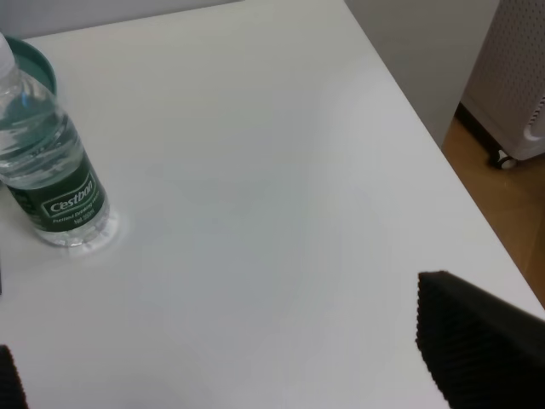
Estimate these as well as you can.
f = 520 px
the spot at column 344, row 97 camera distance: 55.0 centimetres.
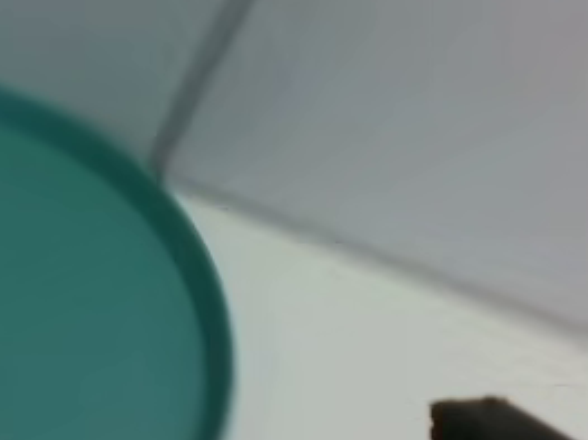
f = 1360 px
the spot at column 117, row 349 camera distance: 48.1 centimetres.
